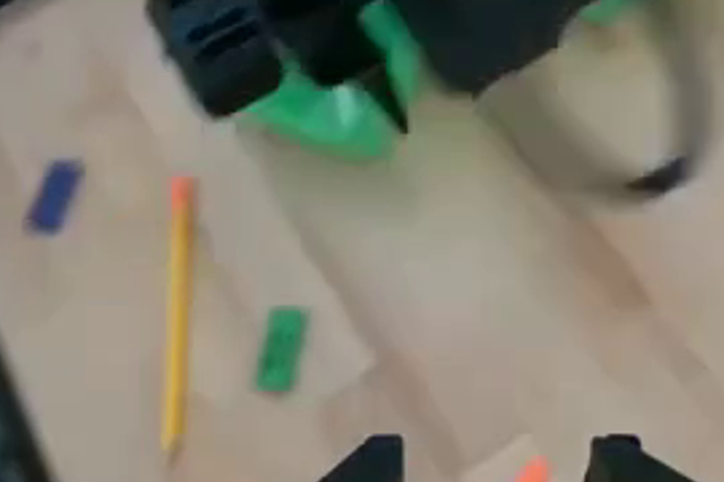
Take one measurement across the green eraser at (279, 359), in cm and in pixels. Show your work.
Physical span ≈ 4.9 cm
Edges: (273, 392), (290, 308)
Span in the image = √((290 - 273)² + (392 - 308)²) = 86 px
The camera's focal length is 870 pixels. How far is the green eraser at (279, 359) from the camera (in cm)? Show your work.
Distance = focal length · physical span / span in the image = 870 · 4.9 / 86 = 49.6 cm
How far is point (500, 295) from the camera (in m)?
0.474
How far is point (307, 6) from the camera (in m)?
0.293
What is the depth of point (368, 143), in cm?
50.2
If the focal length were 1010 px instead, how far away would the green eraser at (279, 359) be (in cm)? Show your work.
Distance = focal length · physical span / span in the image = 1010 · 4.9 / 86 = 57.5 cm
